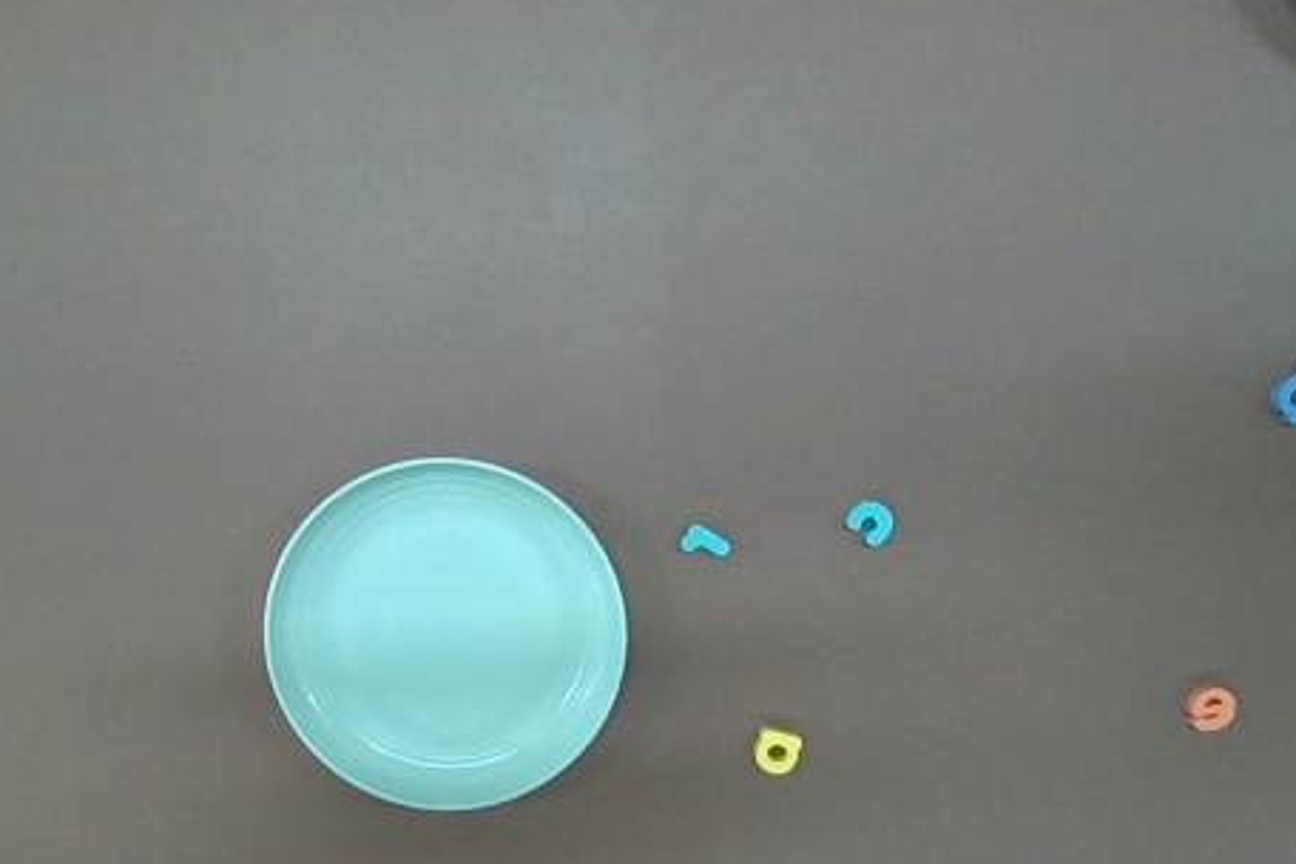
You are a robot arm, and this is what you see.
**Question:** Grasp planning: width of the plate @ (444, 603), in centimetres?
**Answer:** 19.8 cm

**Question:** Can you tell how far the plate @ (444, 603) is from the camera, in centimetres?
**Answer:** 62.1 cm

